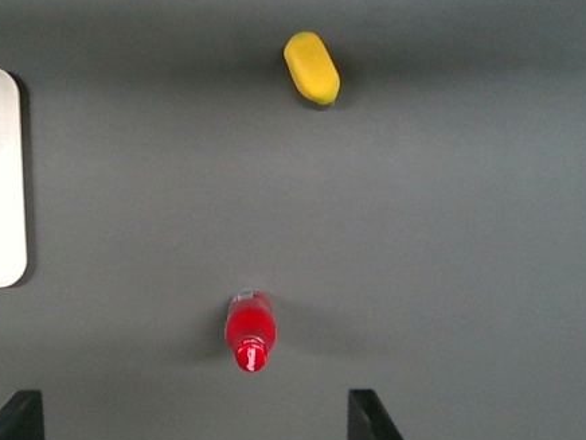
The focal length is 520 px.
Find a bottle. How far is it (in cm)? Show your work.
Location: (250, 331)
Edge pixels: (225, 331), (276, 331)
Apparent span = 276 - 225 = 51 px
Physical span ≈ 5.0 cm
Distance from the camera = focal length · physical span / apparent span = 520 · 5.0 / 51 = 51.0 cm
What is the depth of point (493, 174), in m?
0.614
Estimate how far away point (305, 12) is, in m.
0.612
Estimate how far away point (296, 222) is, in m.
0.625
